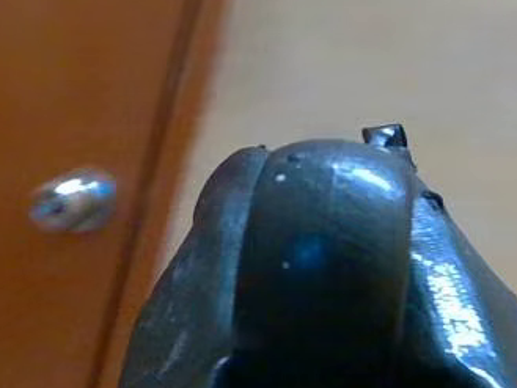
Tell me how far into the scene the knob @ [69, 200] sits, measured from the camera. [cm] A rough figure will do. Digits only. 59
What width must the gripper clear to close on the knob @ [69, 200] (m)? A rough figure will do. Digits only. 0.05
